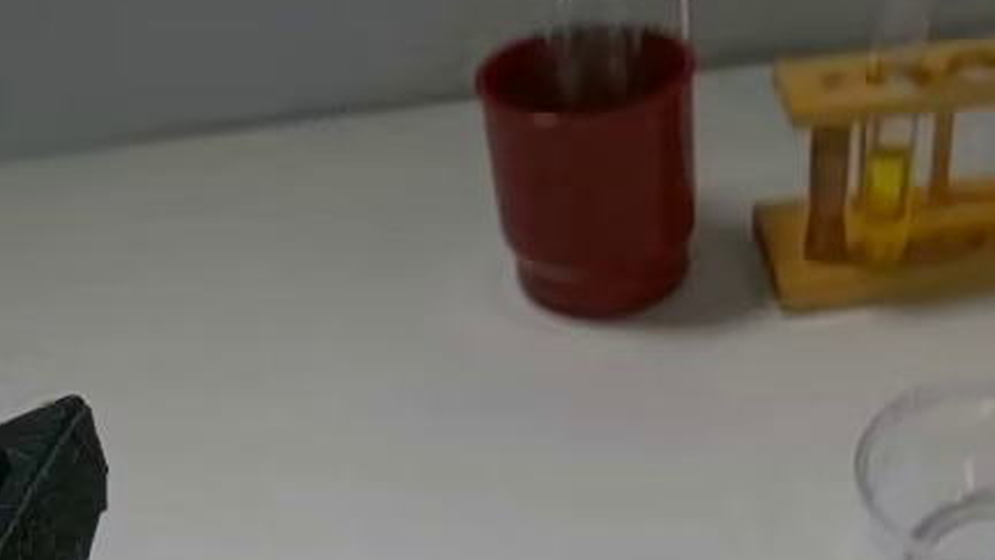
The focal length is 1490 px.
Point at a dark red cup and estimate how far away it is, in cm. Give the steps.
Pixel: (586, 134)
Opposite edges: (583, 33), (583, 316)
Apparent size = 316 - 33 = 283 px
Physical size ≈ 10.9 cm
Depth = focal length × physical size / apparent size = 1490 × 10.9 / 283 = 57.4 cm
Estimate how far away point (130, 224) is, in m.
0.67
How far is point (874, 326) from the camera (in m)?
0.55
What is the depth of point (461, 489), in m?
0.50
